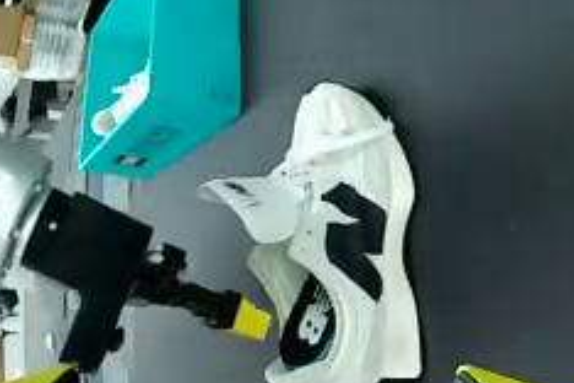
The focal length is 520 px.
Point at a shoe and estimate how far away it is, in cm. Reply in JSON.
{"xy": [325, 219], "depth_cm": 41.2}
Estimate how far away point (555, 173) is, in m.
0.325
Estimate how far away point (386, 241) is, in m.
0.427
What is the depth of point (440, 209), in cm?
41.2
